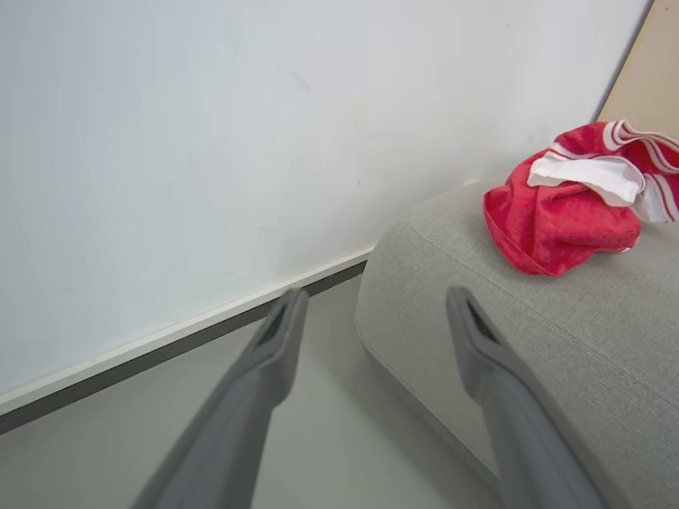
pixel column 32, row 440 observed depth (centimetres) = 50.2
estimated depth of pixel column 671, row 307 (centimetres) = 32.6
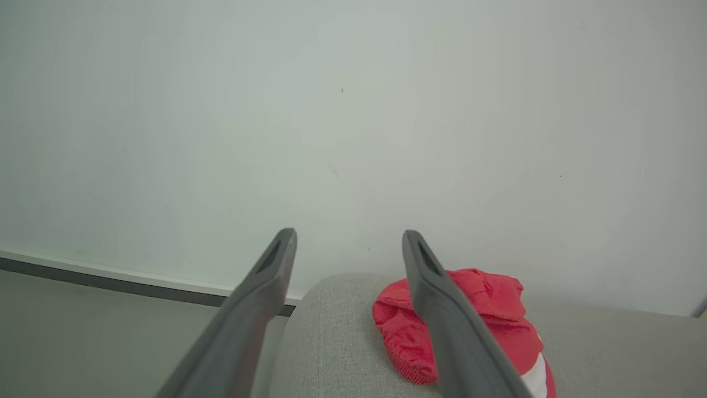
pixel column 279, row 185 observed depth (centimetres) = 60.4
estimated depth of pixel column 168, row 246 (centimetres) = 64.6
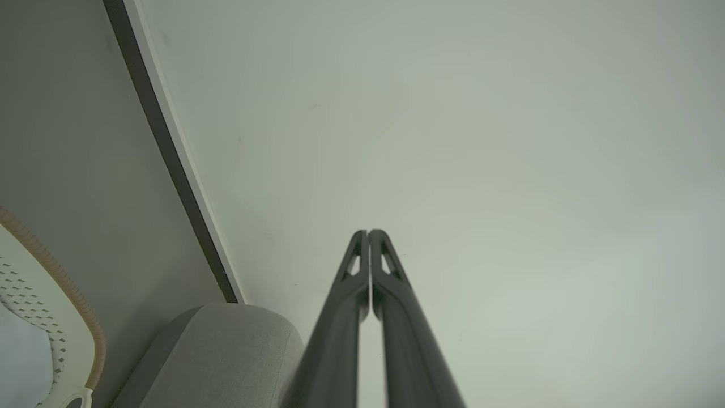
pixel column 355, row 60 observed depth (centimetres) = 53.3
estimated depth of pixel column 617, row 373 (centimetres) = 113.6
